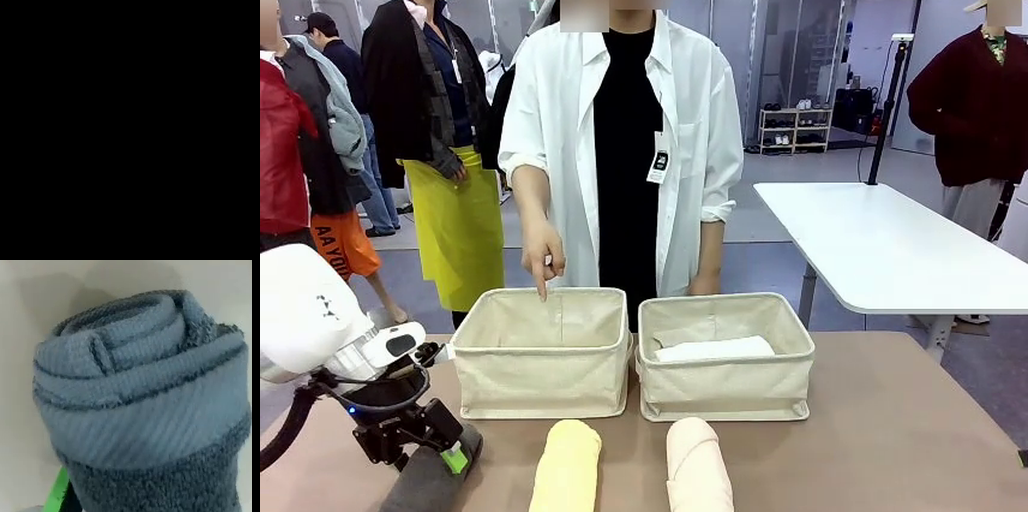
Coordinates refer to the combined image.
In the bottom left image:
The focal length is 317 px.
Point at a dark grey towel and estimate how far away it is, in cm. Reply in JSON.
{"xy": [149, 431], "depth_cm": 9.0}
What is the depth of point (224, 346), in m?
0.103
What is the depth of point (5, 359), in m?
0.132
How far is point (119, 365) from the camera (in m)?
0.091
